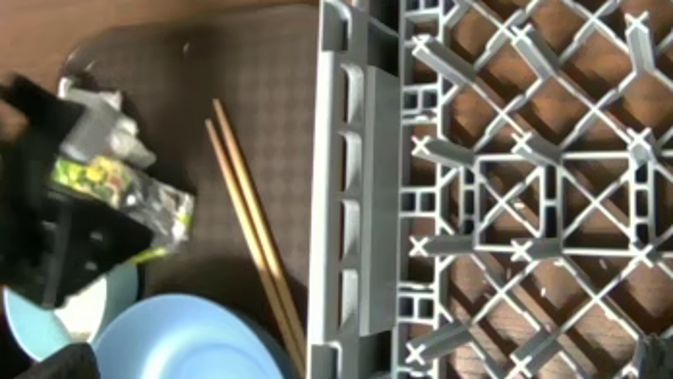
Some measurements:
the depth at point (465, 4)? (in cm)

~39.7 cm

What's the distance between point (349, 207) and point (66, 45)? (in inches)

~15.1 in

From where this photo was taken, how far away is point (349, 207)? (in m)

~0.368 m

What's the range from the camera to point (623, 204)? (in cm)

~34.6 cm

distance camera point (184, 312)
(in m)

~0.469 m

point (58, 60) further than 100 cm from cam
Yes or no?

no

